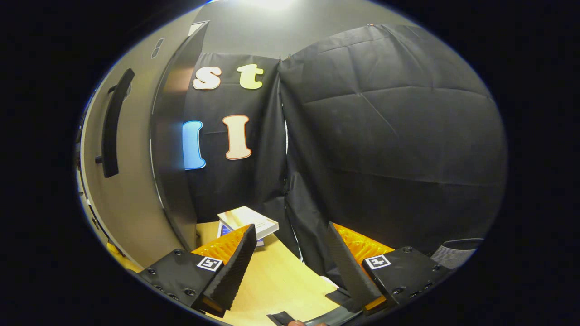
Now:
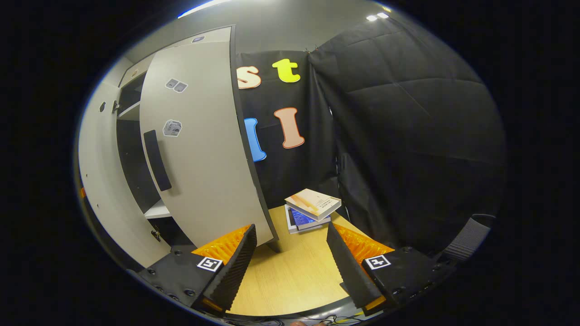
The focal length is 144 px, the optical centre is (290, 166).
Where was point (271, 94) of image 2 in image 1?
[226, 98]
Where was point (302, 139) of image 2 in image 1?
[248, 152]
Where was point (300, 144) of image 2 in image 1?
[245, 156]
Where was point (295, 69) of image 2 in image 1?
[259, 75]
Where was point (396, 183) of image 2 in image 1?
[349, 207]
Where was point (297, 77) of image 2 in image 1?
[259, 84]
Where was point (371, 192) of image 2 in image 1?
[321, 216]
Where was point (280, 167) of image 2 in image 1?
[220, 179]
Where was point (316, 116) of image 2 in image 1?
[270, 127]
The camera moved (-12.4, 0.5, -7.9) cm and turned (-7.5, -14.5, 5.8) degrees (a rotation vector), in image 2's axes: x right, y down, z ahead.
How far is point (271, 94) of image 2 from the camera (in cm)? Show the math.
Same point in image 1: (226, 98)
Lens distortion: too large to triangulate
Estimated depth ≈ 79.3 cm
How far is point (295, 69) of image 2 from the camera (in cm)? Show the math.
Same point in image 1: (259, 75)
Lens distortion: too large to triangulate
Estimated depth ≈ 82.3 cm
